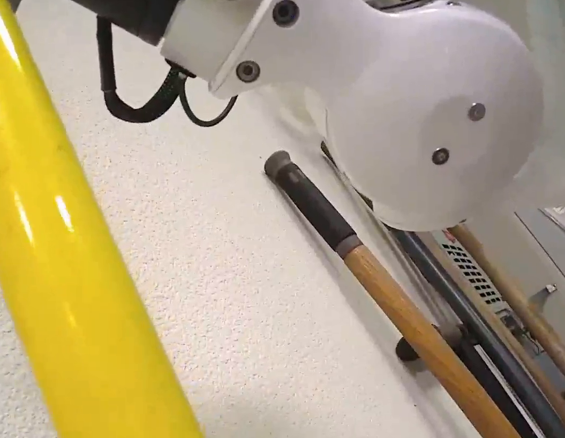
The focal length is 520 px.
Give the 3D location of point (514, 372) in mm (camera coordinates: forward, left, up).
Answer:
(781, -353, -220)

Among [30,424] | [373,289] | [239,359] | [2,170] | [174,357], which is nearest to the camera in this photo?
[2,170]

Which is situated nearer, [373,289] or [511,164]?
[511,164]

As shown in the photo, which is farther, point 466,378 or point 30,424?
point 466,378

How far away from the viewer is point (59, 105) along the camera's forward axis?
1.563 feet

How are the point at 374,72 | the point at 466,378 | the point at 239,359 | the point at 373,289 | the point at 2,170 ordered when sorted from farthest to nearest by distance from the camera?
the point at 373,289
the point at 466,378
the point at 239,359
the point at 374,72
the point at 2,170

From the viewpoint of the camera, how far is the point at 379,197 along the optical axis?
198 mm

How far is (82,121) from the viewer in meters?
0.49

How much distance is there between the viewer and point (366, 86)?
0.18 metres

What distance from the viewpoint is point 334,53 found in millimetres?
178

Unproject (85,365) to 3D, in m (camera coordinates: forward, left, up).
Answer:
(0.091, 0.036, -0.026)

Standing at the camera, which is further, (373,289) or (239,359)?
(373,289)

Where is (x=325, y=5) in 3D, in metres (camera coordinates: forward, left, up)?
(0.173, -0.014, 0.067)

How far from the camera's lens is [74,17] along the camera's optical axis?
66.3 cm

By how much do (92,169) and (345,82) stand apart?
1.036 ft

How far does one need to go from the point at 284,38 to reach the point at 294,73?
12mm

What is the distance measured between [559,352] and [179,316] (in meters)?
0.71

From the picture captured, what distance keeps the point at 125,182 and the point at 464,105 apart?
34.9 cm

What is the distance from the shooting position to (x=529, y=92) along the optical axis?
181mm

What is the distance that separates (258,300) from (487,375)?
0.46 meters

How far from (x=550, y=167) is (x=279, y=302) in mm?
354

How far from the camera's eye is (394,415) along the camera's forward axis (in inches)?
21.70

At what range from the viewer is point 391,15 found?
17.4 centimetres
